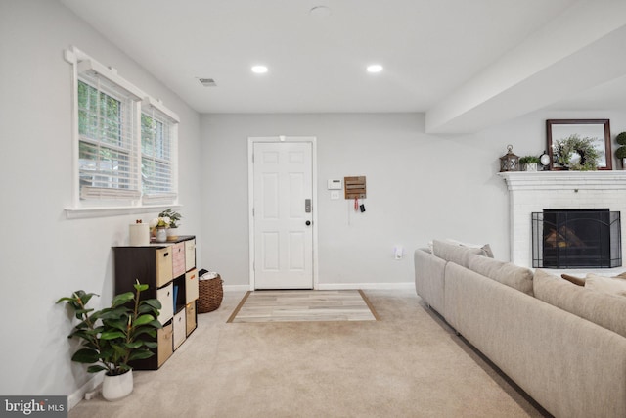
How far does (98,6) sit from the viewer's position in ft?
7.22

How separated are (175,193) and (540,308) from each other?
3400 mm

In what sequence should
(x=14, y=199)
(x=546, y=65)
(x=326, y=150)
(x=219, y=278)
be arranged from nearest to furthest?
(x=14, y=199)
(x=546, y=65)
(x=219, y=278)
(x=326, y=150)

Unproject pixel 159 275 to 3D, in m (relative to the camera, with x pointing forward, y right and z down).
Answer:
(2.65, -1.15, 0.50)

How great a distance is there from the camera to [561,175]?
4848 mm

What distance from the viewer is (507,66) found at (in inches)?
116

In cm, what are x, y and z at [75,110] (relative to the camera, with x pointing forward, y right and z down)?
(221, -148, -62)

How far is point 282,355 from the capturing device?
2.84 m

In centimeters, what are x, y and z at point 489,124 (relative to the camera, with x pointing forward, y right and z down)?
(435, 217, -104)

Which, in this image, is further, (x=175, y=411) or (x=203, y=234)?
(x=203, y=234)

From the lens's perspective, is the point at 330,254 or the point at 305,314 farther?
the point at 330,254

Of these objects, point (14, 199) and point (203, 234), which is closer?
point (14, 199)

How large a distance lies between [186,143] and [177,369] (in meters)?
2.67

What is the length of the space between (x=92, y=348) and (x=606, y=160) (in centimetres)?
634

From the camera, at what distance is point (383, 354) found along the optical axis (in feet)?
9.27

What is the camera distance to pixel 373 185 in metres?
4.93

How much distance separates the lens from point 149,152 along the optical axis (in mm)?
3326

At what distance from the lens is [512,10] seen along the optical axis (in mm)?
2268

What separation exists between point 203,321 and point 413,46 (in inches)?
128

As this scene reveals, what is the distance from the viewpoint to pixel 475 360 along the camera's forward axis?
270 cm

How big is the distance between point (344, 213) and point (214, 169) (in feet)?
6.25

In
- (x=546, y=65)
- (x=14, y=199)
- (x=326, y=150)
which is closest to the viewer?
(x=14, y=199)

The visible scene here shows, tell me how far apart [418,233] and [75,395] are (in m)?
4.14
